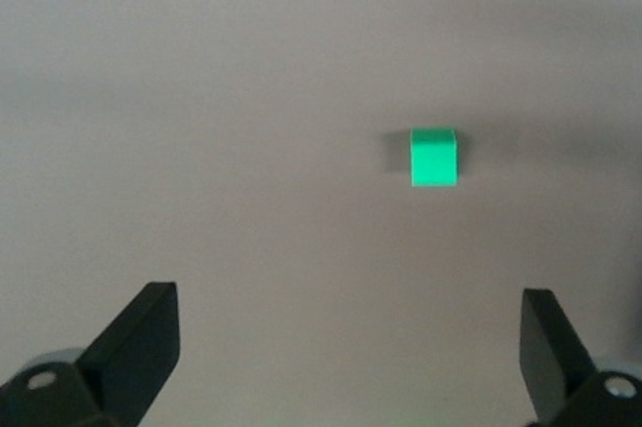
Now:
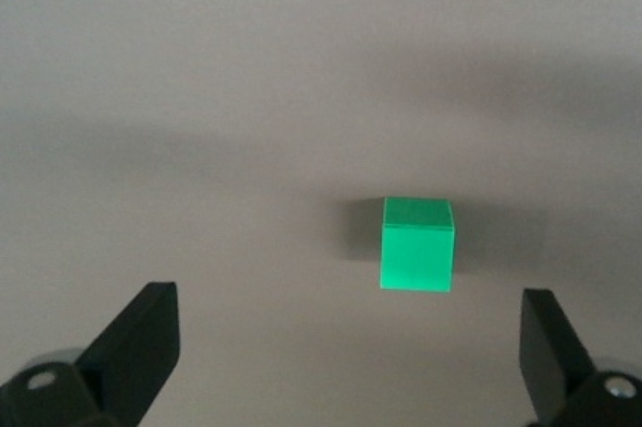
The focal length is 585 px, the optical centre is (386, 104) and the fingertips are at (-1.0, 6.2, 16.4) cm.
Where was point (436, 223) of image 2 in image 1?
[444, 140]
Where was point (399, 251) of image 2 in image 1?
[421, 159]
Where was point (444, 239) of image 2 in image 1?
[450, 151]
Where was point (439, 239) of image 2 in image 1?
[447, 151]
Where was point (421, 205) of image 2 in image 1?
[434, 130]
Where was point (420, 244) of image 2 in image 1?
[435, 154]
